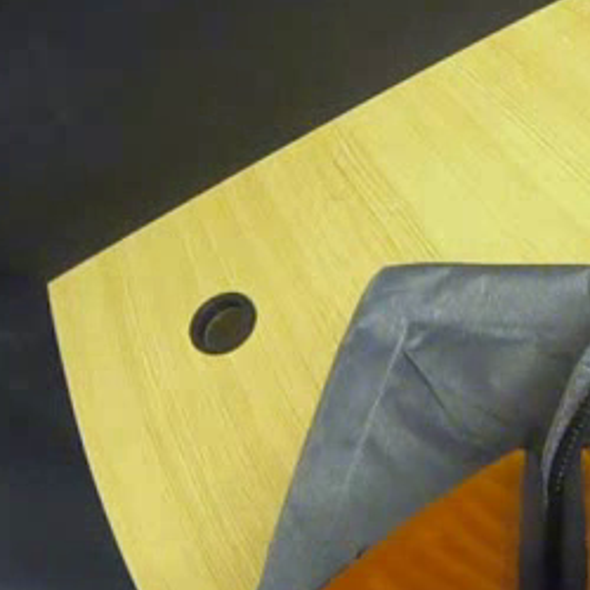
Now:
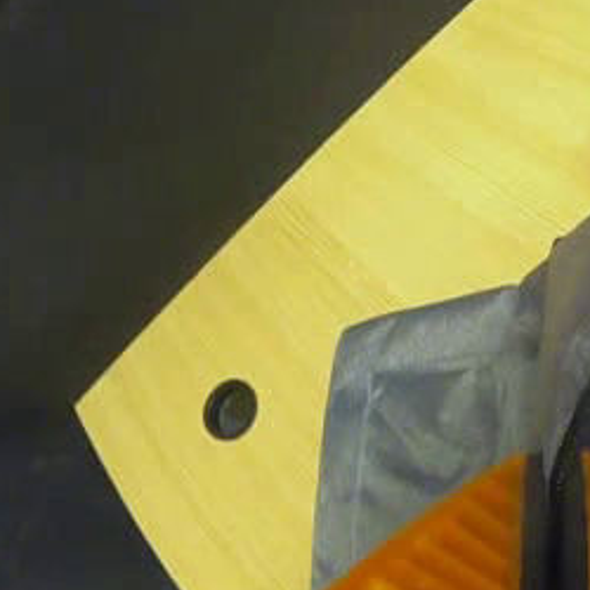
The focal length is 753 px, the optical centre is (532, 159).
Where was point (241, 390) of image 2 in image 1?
[241, 306]
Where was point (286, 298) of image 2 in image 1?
[318, 225]
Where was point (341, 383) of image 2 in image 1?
[365, 322]
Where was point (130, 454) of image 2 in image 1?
[95, 347]
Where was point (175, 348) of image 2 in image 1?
[180, 248]
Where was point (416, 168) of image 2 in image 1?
[487, 129]
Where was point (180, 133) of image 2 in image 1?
[269, 28]
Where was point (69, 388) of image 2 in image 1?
[48, 263]
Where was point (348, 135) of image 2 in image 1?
[424, 84]
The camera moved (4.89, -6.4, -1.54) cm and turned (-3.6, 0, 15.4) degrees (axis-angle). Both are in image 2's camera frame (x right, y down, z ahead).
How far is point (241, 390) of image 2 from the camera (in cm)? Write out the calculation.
In image 1: (241, 306)
Lens distortion: too large to triangulate
Estimated depth ≈ 54.0 cm
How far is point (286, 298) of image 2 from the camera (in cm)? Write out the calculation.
In image 1: (318, 225)
Lens distortion: too large to triangulate
Estimated depth ≈ 58.1 cm
